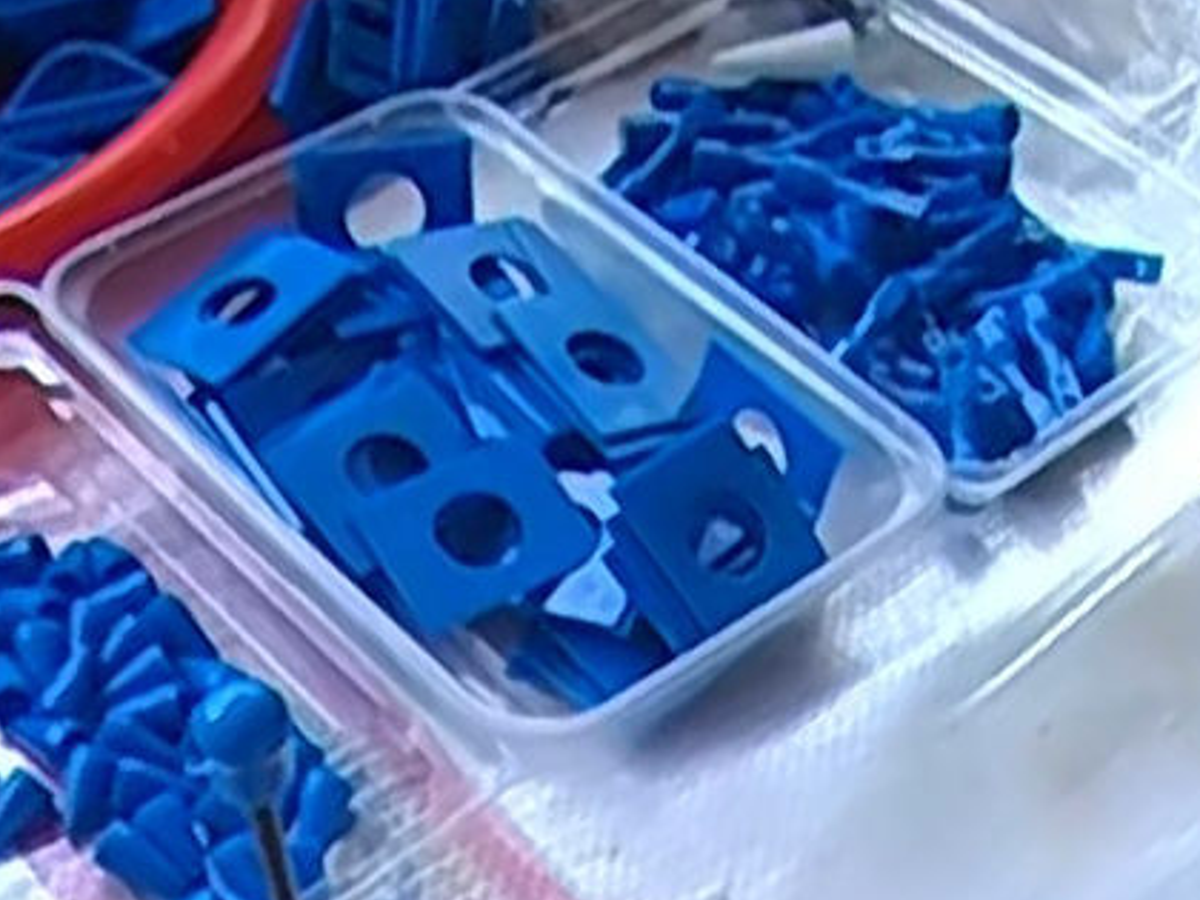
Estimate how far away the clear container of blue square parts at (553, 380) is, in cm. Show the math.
Edges: (275, 152), (753, 653)
True span ≈ 14.2 cm
Span in pixels = √((753 - 275)² + (653 - 152)²) = 692 px
Focal length ≈ 2130 px
Depth = focal length · true span / span in pixels = 2130 · 14.2 / 692 = 43.7 cm
